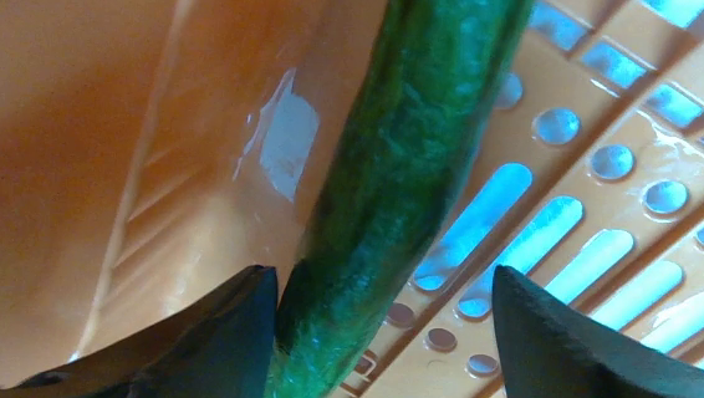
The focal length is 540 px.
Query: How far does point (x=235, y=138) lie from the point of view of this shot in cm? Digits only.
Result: 15.4
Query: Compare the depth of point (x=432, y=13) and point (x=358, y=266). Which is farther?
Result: point (x=358, y=266)
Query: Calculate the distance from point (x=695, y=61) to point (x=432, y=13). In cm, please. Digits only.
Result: 5.7
